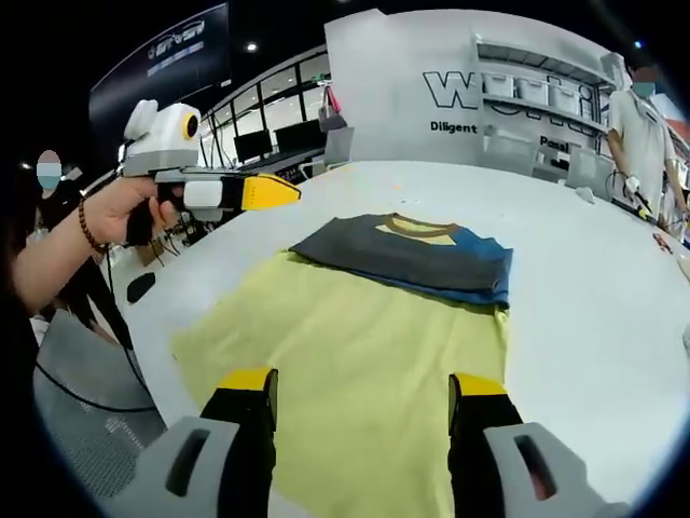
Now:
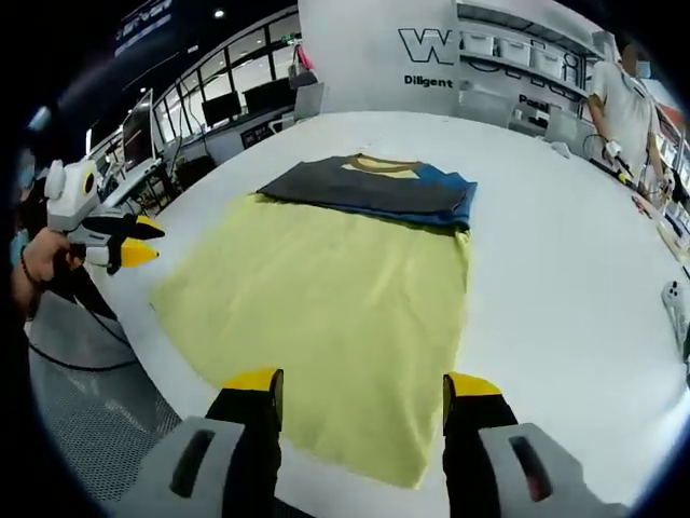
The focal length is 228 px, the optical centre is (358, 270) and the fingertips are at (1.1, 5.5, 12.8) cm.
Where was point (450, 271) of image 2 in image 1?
[488, 357]
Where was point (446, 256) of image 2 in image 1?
[485, 339]
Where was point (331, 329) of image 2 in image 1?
[364, 414]
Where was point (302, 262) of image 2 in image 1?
[336, 339]
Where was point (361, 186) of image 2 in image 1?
[398, 253]
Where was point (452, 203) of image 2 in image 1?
[492, 279]
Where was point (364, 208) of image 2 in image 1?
[402, 281]
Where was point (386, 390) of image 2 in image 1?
[418, 474]
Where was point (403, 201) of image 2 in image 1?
[442, 274]
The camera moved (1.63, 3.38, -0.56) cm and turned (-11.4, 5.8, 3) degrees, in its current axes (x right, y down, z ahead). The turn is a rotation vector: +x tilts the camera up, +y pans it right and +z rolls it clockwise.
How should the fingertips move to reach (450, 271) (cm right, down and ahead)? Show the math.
In image 1: (488, 357)
Lens distortion: too large to triangulate
Estimated depth ≈ 20.4 cm
Right of the camera ≈ 8.7 cm
Down from the camera ≈ 0.1 cm
Offset = (right, down, depth) − fingertips = (8.7, 0.1, 20.4) − (1.1, 5.5, 12.8) = (7.6, -5.4, 7.6) cm
Would closing now pinch that exact spot? no
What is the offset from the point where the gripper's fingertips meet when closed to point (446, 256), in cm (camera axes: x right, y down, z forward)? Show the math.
In image 1: (485, 339)
Lens distortion: too large to triangulate
Estimated depth ≈ 21.7 cm
Right of the camera ≈ 8.9 cm
Down from the camera ≈ -1.4 cm
Offset = (right, down, depth) − fingertips = (8.9, -1.4, 21.7) − (1.1, 5.5, 12.8) = (7.8, -6.9, 8.9) cm
Would closing now pinch that exact spot? no
